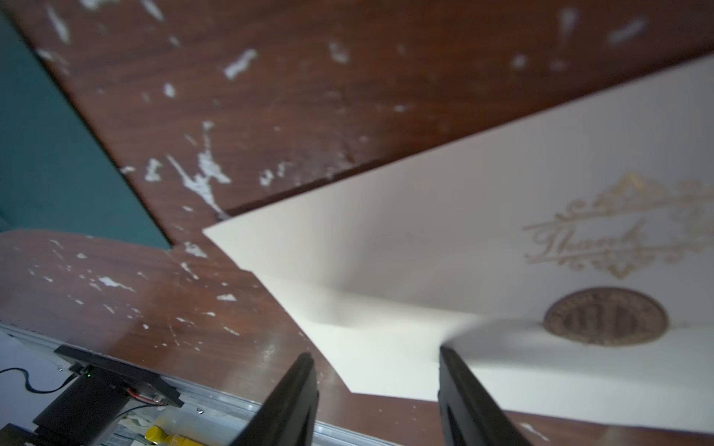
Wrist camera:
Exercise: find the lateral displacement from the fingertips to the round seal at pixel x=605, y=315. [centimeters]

right: 6.7

